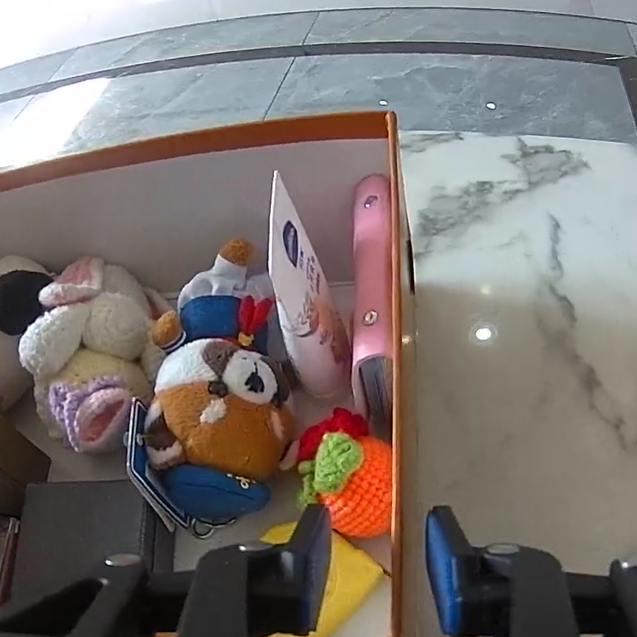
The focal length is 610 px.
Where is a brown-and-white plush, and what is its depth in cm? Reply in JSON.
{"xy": [221, 406], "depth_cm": 22.6}
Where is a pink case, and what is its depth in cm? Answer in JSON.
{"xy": [370, 284], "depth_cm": 22.7}
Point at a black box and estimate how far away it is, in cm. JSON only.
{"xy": [83, 543], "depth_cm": 22.9}
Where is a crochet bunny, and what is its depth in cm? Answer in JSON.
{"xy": [91, 333], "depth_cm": 24.6}
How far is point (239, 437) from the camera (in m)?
0.230
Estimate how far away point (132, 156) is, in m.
0.245
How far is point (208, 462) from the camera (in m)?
0.227
